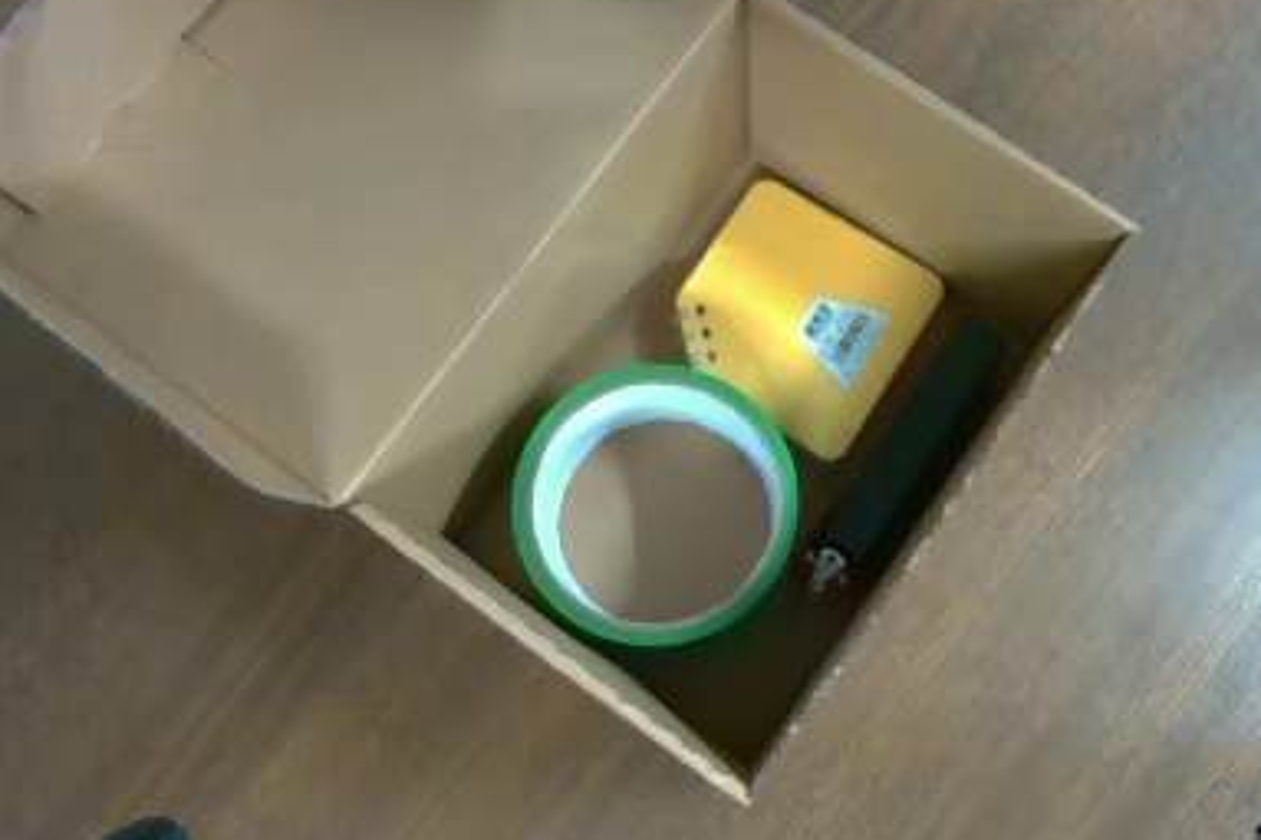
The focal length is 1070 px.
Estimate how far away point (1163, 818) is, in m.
0.365
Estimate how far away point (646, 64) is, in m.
0.308
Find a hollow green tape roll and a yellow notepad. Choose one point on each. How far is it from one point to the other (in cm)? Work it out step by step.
Hollow green tape roll: pixel (627, 396), depth ≈ 34.8 cm
Yellow notepad: pixel (804, 304), depth ≈ 38.0 cm
Difference across the image ≈ 7.0 cm
Depth difference = 38.0 − 34.8 = 3.2 cm
Total distance = √(difference across the image² + depth difference²) = √(7.0² + 3.2²) = 7.7 cm
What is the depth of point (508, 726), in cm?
37.3
